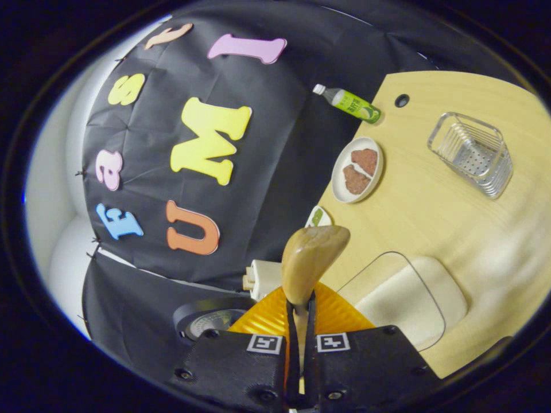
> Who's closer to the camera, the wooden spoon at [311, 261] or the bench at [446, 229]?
the wooden spoon
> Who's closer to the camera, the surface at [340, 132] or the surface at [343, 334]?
the surface at [343, 334]
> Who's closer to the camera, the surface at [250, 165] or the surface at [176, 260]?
the surface at [250, 165]
